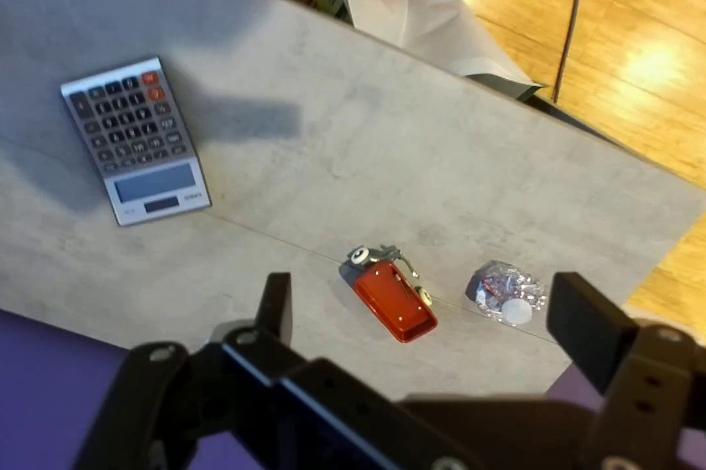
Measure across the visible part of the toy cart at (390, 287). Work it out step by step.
True span: about 11.9 cm
Edges: (360, 246), (424, 333)
Apparent span = sqrt((424 - 360)^2 + (333 - 246)^2) = 108 px
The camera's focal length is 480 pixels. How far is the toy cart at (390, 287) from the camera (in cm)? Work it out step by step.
Depth = focal length * true span / apparent span = 480 * 11.9 / 108 = 52.9 cm
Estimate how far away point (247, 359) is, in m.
0.107
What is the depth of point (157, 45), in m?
0.431
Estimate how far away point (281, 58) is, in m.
0.432
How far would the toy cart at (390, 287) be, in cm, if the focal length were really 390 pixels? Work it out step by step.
Depth = focal length * true span / apparent span = 390 * 11.9 / 108 = 43.0 cm
